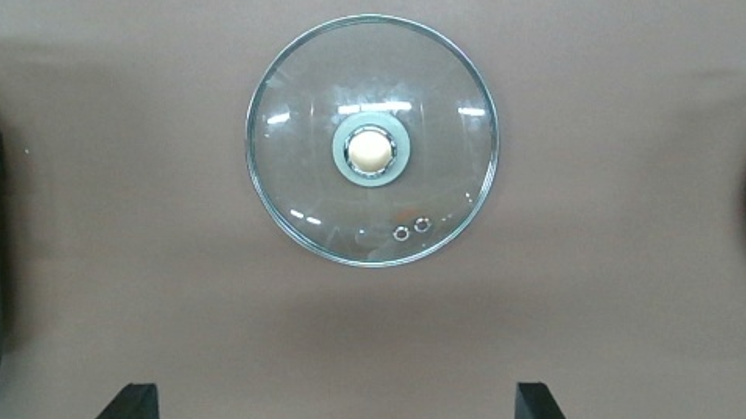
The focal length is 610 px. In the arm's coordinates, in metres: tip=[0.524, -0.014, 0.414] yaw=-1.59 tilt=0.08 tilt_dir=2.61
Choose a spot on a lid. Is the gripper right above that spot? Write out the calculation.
Lid: at (374, 116)
Going straight down, the gripper lands at: (383, 170)
Gap right in the image: about -0.008 m
Gap up in the image: about 0.047 m
Image right, in the arm's axes = (cos(yaw), sin(yaw)) = (cos(-1.59), sin(-1.59)) = (-0.019, -1.000)
Image up, in the arm's axes = (-sin(yaw), cos(yaw)) = (1.000, -0.019)
Move = gap right * image right + gap up * image up = -0.008 * (-0.019, -1.000) + 0.047 * (1.000, -0.019) = (0.047, 0.007) m
Goal = tip + move = (0.524, -0.014) + (0.047, 0.007) = (0.571, -0.007) m
Distance to move = sqrt(0.047^2 + 0.007^2) = 0.048 m
Lined up (within 0.02 m)? 0.048 >= 0.02, so no
